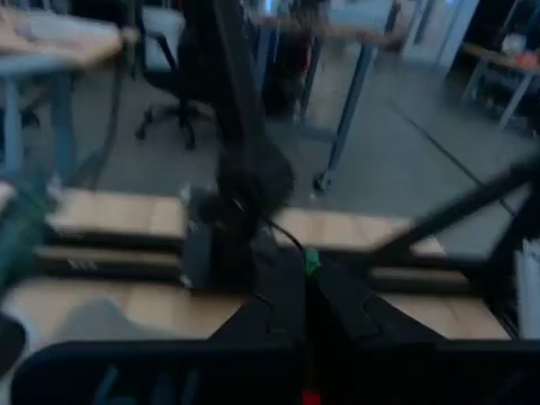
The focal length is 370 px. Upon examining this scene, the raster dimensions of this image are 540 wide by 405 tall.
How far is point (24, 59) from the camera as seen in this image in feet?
4.303

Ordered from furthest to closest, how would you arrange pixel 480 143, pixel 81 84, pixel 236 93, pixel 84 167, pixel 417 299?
pixel 480 143 > pixel 81 84 > pixel 84 167 > pixel 417 299 > pixel 236 93

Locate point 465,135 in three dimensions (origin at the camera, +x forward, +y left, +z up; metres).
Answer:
(4.192, -2.250, 0.771)

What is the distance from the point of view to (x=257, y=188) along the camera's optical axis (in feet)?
1.210

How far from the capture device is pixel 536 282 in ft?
1.466

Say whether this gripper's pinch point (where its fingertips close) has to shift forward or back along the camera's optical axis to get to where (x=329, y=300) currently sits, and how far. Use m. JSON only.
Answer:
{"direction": "back", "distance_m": 0.035}

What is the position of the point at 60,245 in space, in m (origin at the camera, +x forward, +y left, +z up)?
(0.460, 0.268, -0.055)

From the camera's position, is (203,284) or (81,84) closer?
(203,284)

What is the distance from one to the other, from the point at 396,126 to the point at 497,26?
248.5 centimetres

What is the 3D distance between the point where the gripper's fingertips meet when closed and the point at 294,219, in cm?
50.0

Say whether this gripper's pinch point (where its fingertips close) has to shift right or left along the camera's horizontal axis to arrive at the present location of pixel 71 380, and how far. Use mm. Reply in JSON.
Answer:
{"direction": "left", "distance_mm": 29}

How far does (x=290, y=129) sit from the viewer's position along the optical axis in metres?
2.681

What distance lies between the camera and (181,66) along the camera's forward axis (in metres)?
2.913

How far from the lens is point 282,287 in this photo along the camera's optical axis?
0.079m

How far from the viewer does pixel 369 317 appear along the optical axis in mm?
65

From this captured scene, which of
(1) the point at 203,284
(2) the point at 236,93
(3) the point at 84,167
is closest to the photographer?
(2) the point at 236,93

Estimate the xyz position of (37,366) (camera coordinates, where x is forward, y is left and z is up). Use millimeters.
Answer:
(35, 23, -16)

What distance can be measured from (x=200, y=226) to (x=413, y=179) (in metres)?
2.761

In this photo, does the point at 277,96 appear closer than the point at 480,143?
Yes

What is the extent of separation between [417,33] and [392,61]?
54.9 centimetres

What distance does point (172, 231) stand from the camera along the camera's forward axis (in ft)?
1.734

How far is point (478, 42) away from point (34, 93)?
5592 mm

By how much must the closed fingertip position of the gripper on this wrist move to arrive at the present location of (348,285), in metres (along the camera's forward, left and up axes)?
(-0.029, -0.008, 0.002)

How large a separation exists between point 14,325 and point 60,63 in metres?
1.443

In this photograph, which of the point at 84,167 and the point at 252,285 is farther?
the point at 84,167

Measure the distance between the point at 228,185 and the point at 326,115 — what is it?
3.150 meters

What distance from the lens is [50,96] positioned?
186.7 centimetres
